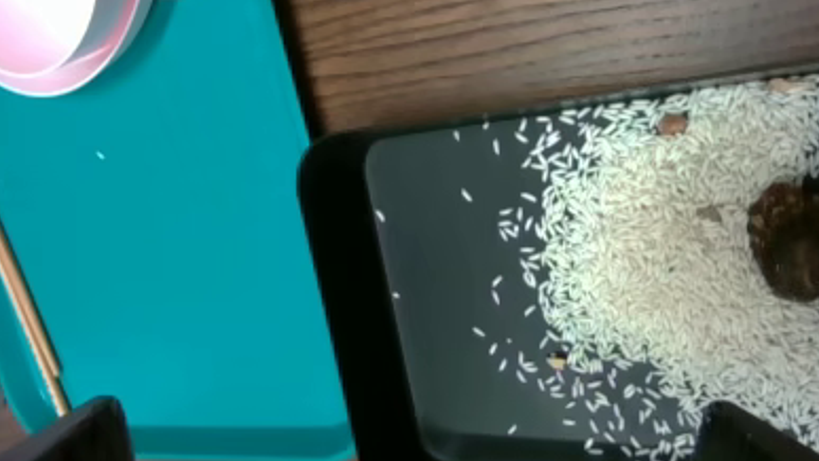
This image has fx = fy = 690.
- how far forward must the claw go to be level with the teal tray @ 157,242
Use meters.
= 0.271
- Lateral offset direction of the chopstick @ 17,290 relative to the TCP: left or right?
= left
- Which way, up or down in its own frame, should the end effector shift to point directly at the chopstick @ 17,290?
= down
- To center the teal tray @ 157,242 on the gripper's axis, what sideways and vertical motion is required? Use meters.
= left: 0.146, then down: 0.121
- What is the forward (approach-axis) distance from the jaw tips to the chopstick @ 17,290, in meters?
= 0.311
